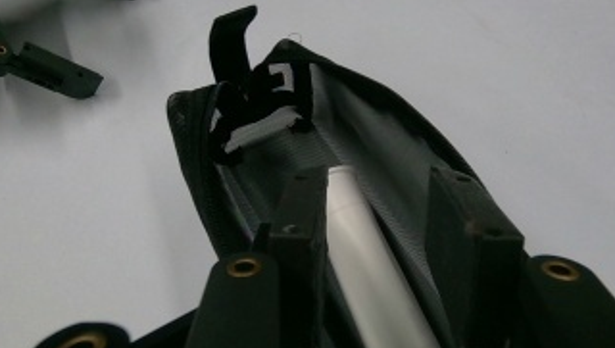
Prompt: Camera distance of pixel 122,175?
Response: That's 0.237 m.

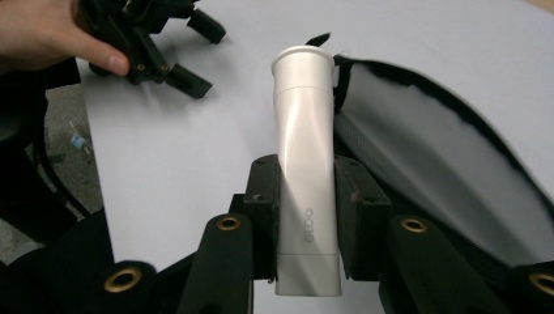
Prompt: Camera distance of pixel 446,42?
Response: That's 0.311 m.

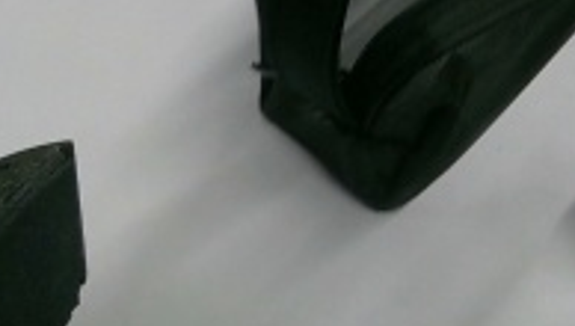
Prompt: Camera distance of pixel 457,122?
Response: That's 0.162 m.

